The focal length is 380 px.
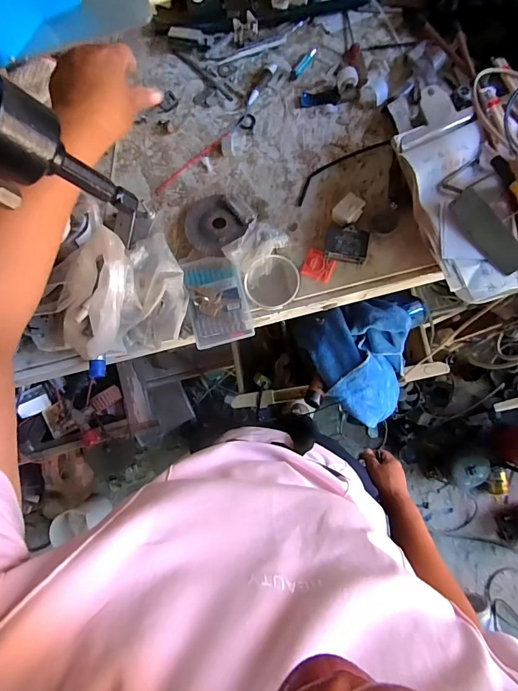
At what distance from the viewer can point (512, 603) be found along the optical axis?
1.31 meters

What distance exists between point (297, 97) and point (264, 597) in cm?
52.6

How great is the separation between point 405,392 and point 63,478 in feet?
3.58

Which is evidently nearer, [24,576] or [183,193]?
[24,576]

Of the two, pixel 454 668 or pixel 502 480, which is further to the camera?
pixel 502 480

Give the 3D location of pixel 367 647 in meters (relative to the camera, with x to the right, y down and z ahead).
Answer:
(0.058, 0.164, 0.210)

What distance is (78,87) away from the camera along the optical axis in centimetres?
32.6

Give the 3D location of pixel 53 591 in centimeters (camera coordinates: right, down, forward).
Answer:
(-10.4, 12.4, 19.2)

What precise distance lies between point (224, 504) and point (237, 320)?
0.699 feet

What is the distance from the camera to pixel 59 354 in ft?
1.52

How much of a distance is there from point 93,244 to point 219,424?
1.03 meters

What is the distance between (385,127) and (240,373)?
1.531 feet

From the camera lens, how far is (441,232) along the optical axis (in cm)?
37.7

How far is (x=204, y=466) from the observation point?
416 millimetres

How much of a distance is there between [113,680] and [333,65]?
606mm

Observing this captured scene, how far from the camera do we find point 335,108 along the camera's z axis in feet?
1.55

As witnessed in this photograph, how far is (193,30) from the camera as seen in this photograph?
48.9cm

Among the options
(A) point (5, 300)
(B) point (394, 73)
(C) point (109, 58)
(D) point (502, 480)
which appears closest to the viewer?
(A) point (5, 300)

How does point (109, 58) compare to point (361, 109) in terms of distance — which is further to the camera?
point (361, 109)

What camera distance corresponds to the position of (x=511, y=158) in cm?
35.6

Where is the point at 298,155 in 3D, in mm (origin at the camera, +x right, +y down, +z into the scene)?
(47, -233, 472)

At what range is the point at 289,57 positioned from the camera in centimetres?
48.7

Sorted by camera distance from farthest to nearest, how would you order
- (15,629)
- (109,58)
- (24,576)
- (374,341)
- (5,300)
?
(374,341) → (109,58) → (5,300) → (24,576) → (15,629)
